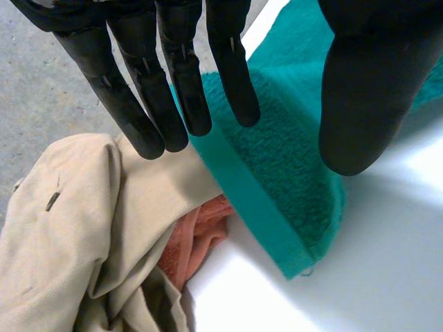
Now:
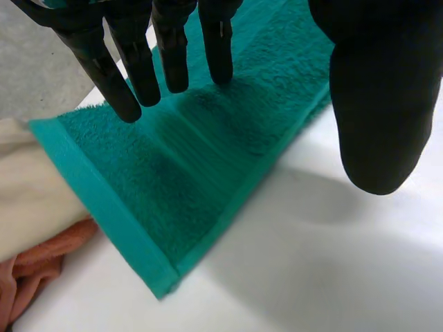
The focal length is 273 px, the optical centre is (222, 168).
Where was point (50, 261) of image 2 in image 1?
[217, 222]
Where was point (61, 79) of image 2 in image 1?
hidden
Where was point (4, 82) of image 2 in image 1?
hidden
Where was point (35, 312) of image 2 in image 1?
[208, 271]
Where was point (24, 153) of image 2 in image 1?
hidden
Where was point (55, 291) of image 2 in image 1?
[225, 252]
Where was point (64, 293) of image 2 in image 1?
[236, 253]
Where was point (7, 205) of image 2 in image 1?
[188, 158]
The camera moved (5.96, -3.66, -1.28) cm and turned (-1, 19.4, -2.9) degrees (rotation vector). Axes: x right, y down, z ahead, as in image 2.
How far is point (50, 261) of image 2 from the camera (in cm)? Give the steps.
In image 1: (217, 222)
Lens distortion: small
Corrected for the turn = (217, 222) rotated by (1, -19.4, 2.9) degrees = (118, 218)
Shift in x = 118 − 50 = 68 px
Pixels from centre = 118 − 222 = -104 px
Depth = (focal length × move right − pixels from centre × move ahead) ÷ shift = (273 × 5.96 − (-104) × (-1.28)) ÷ 68 = (1627.08 − 133.12) ÷ 68 = 1493.96 ÷ 68 = 22.0 cm
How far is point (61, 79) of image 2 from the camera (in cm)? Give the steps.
In image 1: hidden, so can't triangulate
Depth ≈ 51.5 cm
